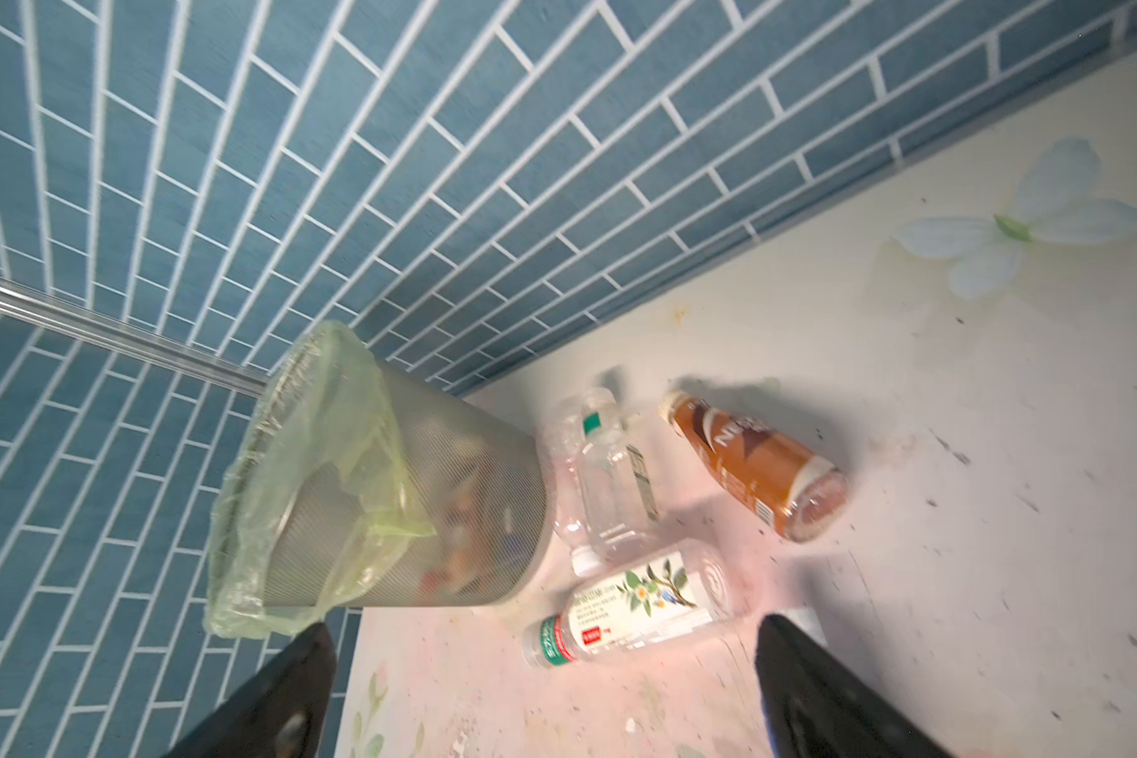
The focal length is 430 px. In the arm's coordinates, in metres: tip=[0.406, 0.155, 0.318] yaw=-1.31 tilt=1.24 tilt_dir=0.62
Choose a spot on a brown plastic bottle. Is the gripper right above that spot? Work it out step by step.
Brown plastic bottle: pixel (785, 482)
Where the gripper would land: (878, 687)
Error right in the picture: about 0.004 m
Error up in the picture: about 0.107 m
Picture right, in the arm's axes = (cos(yaw), sin(yaw)) = (cos(-1.31), sin(-1.31)) = (0.258, -0.966)
Picture up, in the arm's axes = (-sin(yaw), cos(yaw)) = (0.966, 0.258)
Move = error right * picture right + error up * picture up = 0.004 * (0.258, -0.966) + 0.107 * (0.966, 0.258) = (0.104, 0.024) m
New position = tip + move = (0.406, 0.155) + (0.104, 0.024) = (0.510, 0.179) m
Distance to move = sqrt(0.104^2 + 0.024^2) = 0.107 m
Lined up (within 0.02 m)? 0.107 >= 0.02, so no
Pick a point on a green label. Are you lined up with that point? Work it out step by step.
Green label: pixel (553, 645)
Where the gripper would land: (878, 687)
Error right in the picture: about -0.232 m
Error up in the picture: about 0.039 m
Picture right, in the arm's axes = (cos(yaw), sin(yaw)) = (cos(-1.31), sin(-1.31)) = (0.258, -0.966)
Picture up, in the arm's axes = (-sin(yaw), cos(yaw)) = (0.966, 0.258)
Move = error right * picture right + error up * picture up = -0.232 * (0.258, -0.966) + 0.039 * (0.966, 0.258) = (-0.022, 0.234) m
New position = tip + move = (0.406, 0.155) + (-0.022, 0.234) = (0.384, 0.389) m
Distance to move = sqrt((-0.022)^2 + 0.234^2) = 0.235 m
Lined up (within 0.02 m)? 0.235 >= 0.02, so no
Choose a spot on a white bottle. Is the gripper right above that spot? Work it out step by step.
White bottle: pixel (671, 595)
Where the gripper would land: (878, 687)
Error right in the picture: about -0.097 m
Error up in the picture: about 0.057 m
Picture right, in the arm's axes = (cos(yaw), sin(yaw)) = (cos(-1.31), sin(-1.31)) = (0.258, -0.966)
Picture up, in the arm's axes = (-sin(yaw), cos(yaw)) = (0.966, 0.258)
Move = error right * picture right + error up * picture up = -0.097 * (0.258, -0.966) + 0.057 * (0.966, 0.258) = (0.030, 0.108) m
New position = tip + move = (0.406, 0.155) + (0.030, 0.108) = (0.436, 0.263) m
Distance to move = sqrt(0.030^2 + 0.108^2) = 0.112 m
Lined up (within 0.02 m)? 0.112 >= 0.02, so no
